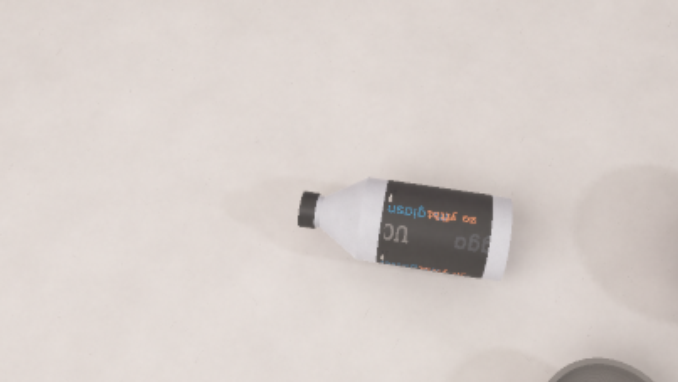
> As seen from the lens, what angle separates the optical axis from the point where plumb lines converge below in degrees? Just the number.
27
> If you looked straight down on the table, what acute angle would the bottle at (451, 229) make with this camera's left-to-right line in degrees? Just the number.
10
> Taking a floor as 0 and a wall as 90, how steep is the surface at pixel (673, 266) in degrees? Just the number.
0
